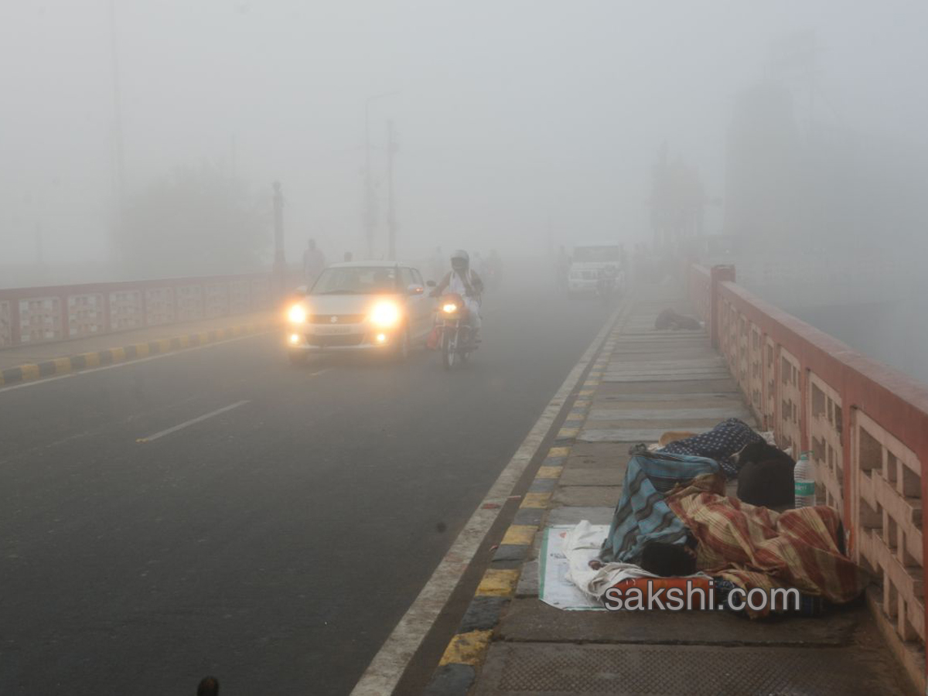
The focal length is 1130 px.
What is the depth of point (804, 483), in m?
5.797
